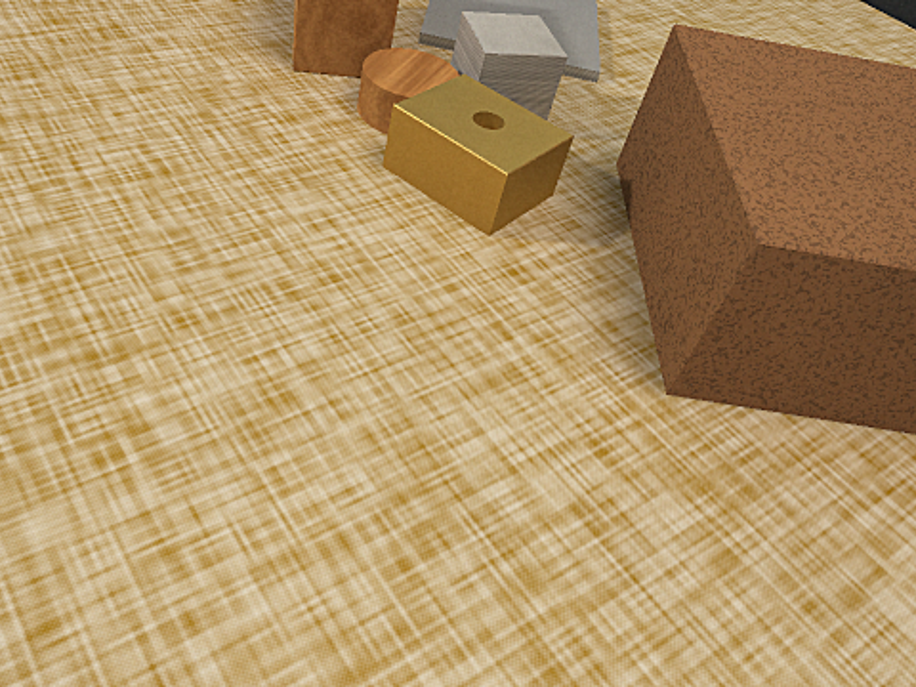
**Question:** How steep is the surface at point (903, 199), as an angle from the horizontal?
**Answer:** ~0 deg

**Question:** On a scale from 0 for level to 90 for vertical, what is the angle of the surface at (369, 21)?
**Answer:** ~90 deg

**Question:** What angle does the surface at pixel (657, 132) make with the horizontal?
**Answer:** ~90 deg

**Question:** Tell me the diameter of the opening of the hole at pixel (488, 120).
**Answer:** ~14 mm

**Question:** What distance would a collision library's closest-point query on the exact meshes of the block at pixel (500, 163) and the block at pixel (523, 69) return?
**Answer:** ~9 mm

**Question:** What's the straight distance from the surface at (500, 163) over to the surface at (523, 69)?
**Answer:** ~82 mm

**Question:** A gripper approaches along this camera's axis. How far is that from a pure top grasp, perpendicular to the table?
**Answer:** ~46 deg

